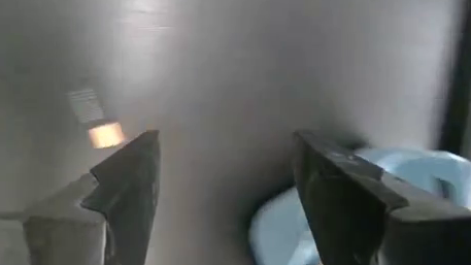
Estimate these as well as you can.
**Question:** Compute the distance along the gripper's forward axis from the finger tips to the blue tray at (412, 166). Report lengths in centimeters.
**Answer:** Around 13.0 cm to go.

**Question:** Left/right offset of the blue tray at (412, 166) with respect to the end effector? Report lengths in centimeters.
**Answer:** Probably 16.4 cm right.

